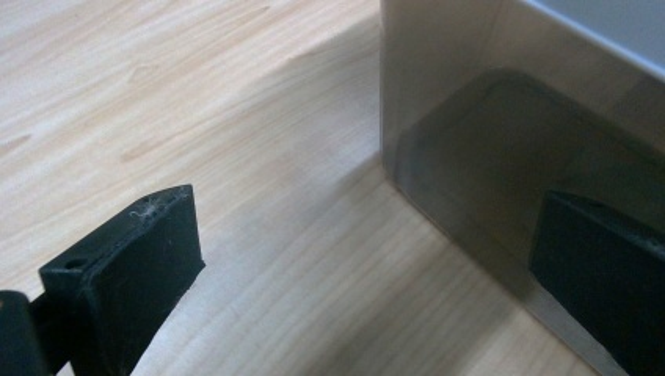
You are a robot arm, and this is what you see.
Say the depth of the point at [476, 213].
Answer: 12.8 centimetres
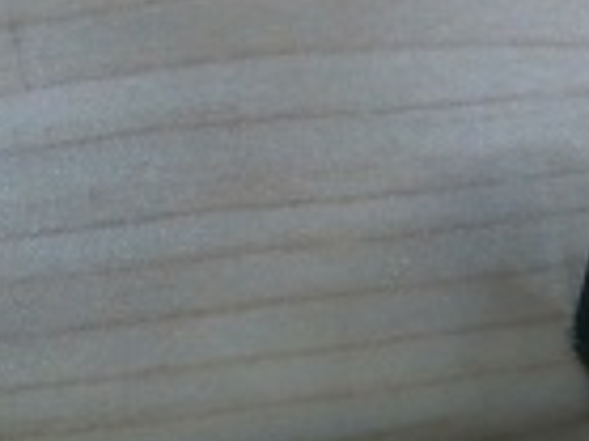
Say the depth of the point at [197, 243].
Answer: 10.2 centimetres
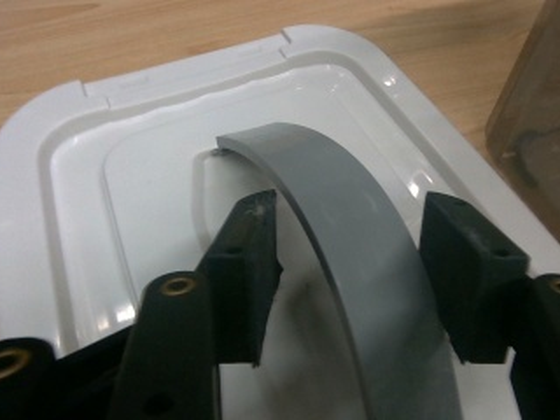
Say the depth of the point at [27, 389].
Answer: 5.3 centimetres
